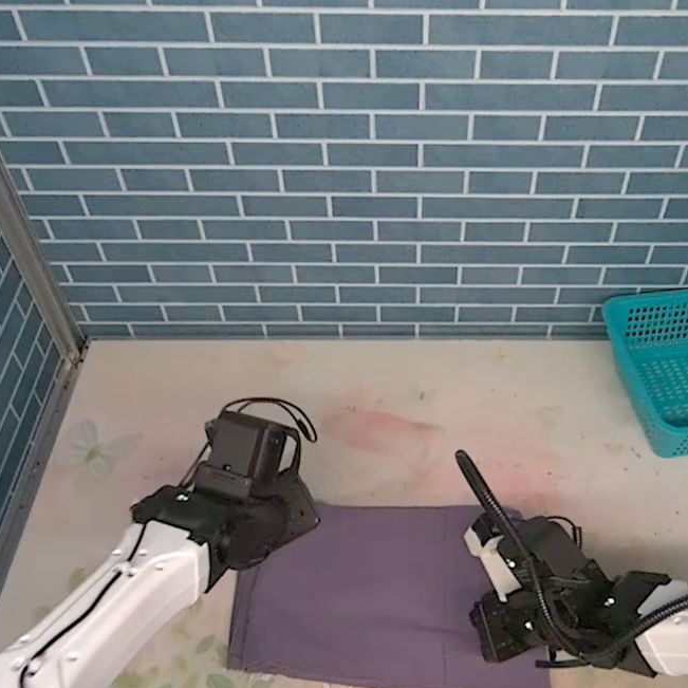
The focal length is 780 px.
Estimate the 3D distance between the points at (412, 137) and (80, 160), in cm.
43.7
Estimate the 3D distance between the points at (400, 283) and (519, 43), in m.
0.39
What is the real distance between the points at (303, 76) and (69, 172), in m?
0.35
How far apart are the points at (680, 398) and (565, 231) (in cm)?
30.4
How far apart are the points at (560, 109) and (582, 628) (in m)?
0.64
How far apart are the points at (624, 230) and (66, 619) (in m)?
0.90
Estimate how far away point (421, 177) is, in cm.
104.0
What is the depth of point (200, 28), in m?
0.89
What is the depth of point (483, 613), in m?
0.79
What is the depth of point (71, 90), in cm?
95.2
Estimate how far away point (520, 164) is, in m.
1.03
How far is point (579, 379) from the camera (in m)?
1.19
